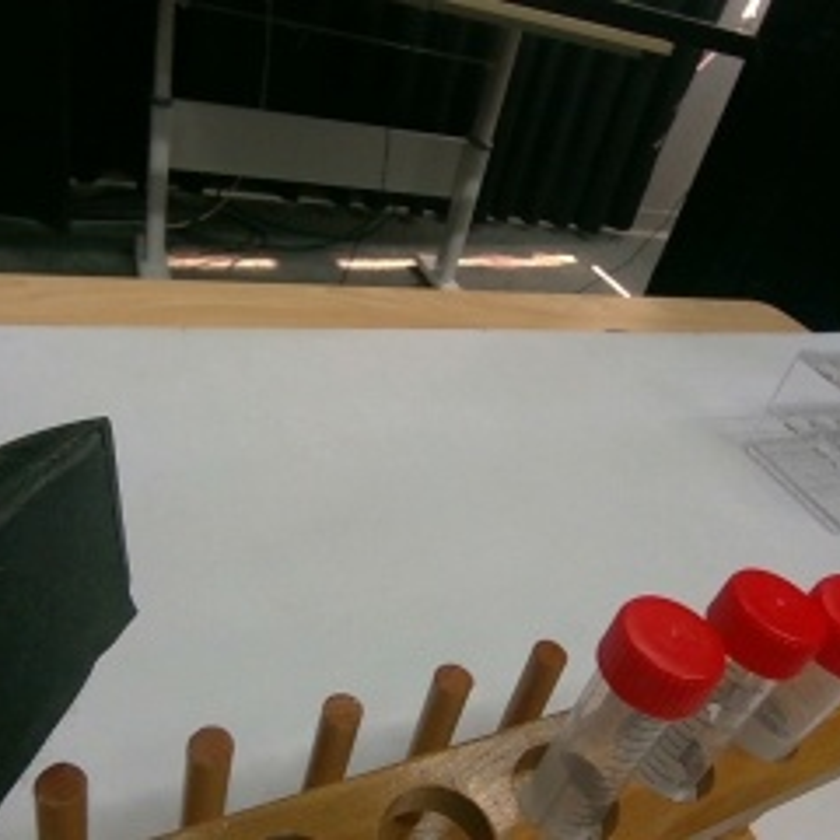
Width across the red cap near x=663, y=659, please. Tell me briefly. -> Probably around 2 cm.
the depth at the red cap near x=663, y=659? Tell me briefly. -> Around 13 cm.
